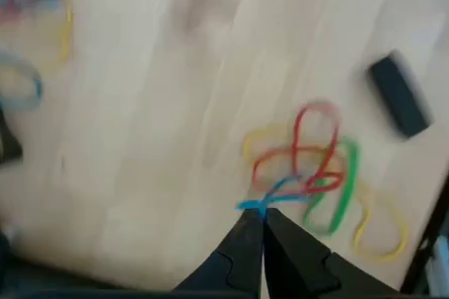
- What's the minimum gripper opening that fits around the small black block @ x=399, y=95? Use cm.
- 2 cm
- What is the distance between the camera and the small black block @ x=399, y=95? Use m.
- 0.22 m
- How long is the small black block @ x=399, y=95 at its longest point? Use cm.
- 6 cm
